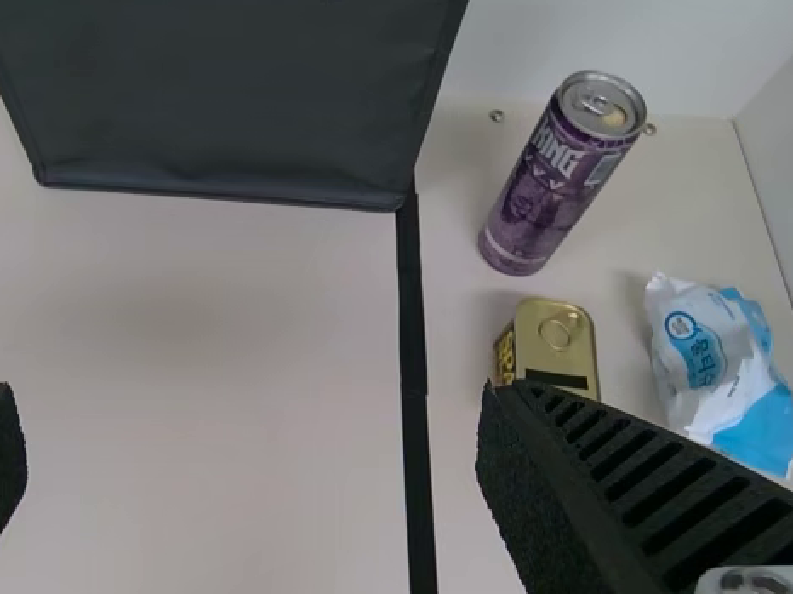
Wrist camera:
Q1. Let's figure out how wide the purple can is.
A1. Approx. 56 mm.

Q2. What is the longest dimension of the purple can?
A2. Approx. 155 mm.

Q3. Please report the distance between the lens and the blue-white packet.
A3. Approx. 434 mm.

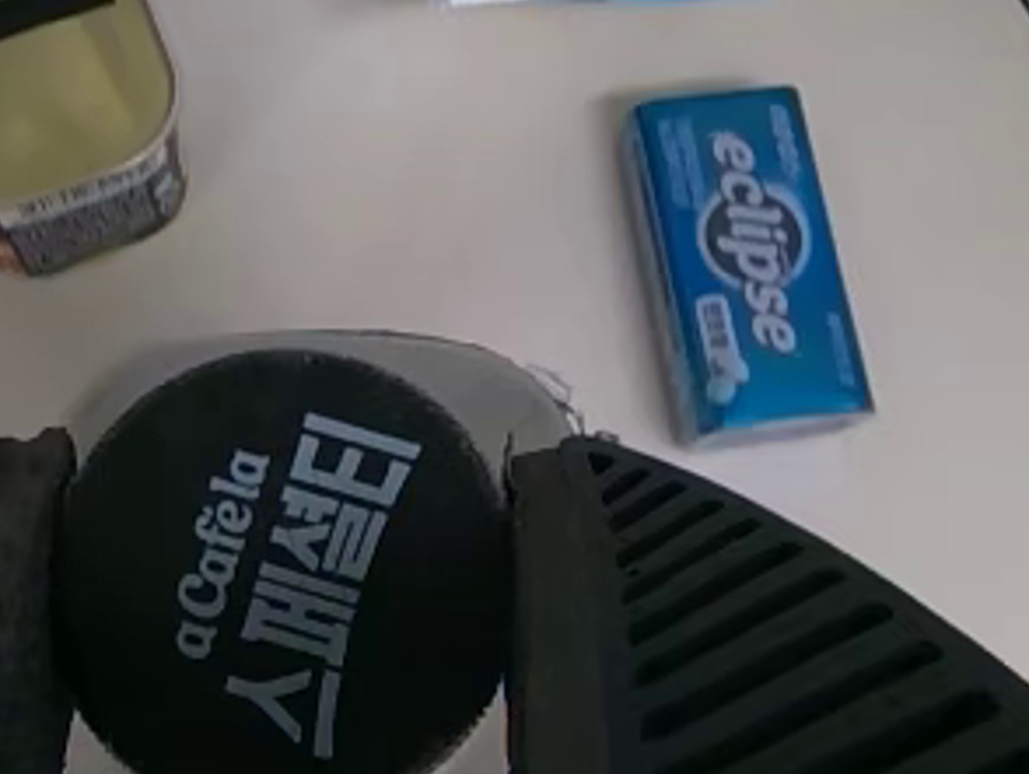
Q4. Let's figure out how wide the small blue box is.
A4. Approx. 42 mm.

Q5. What is the longest dimension of the small blue box?
A5. Approx. 78 mm.

Q6. Please report the distance between the lens and the small blue box.
A6. Approx. 299 mm.

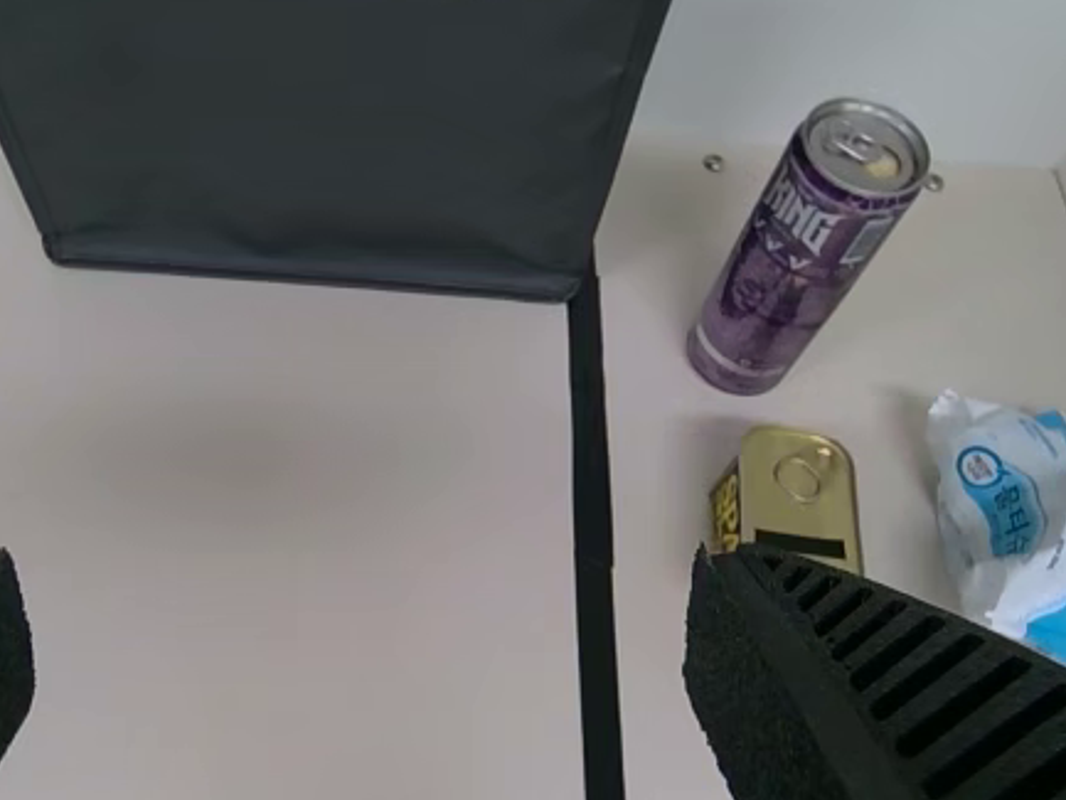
Q7. Please report the distance between the lens and the purple can.
A7. Approx. 421 mm.

